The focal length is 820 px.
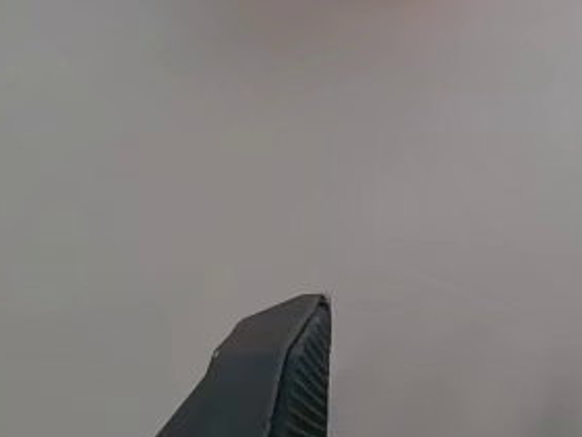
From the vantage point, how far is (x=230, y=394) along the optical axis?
74 mm

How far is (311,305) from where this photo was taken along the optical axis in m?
0.093

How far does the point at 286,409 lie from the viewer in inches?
2.82

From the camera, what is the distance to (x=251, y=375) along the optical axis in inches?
2.99
